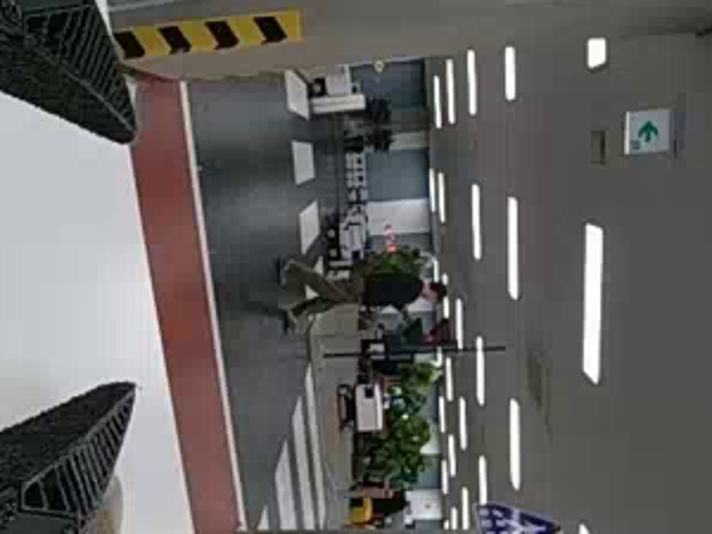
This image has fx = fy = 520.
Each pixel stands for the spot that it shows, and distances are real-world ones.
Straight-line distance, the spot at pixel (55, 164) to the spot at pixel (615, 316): 3.98 m.
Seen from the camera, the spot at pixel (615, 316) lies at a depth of 3.75 m.
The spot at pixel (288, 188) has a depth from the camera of 6.03 m.
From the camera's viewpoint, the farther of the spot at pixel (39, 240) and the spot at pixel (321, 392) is the spot at pixel (321, 392).
